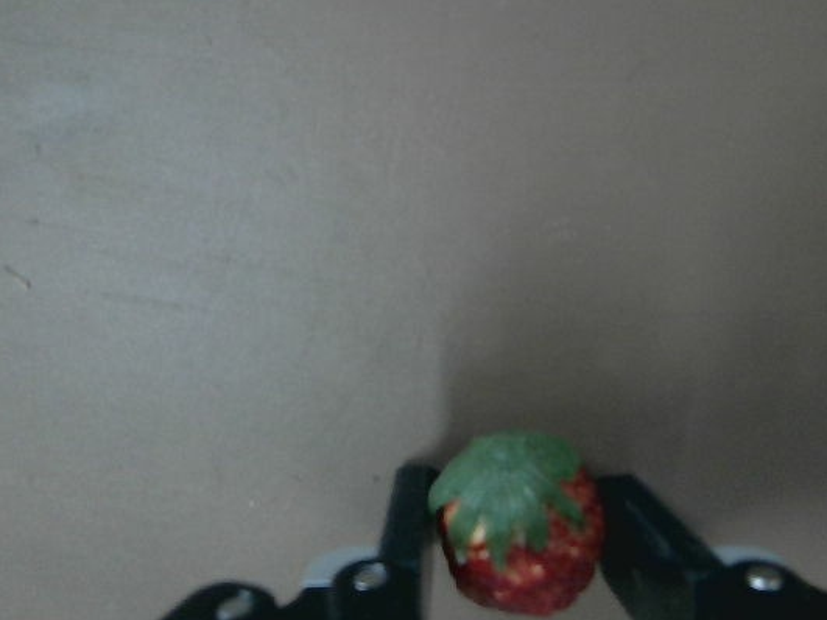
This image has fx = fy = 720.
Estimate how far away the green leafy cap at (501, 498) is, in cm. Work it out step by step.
Actual span ≈ 2.6 cm
Edges: (449, 527), (577, 456)
Span in the image = √((577 - 449)² + (527 - 456)²) = 146 px
Distance from the camera = focal length × actual span / span in the image = 720 × 2.6 / 146 = 12.8 cm
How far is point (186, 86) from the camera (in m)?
0.132
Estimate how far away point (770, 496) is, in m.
0.143
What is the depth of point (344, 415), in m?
0.147
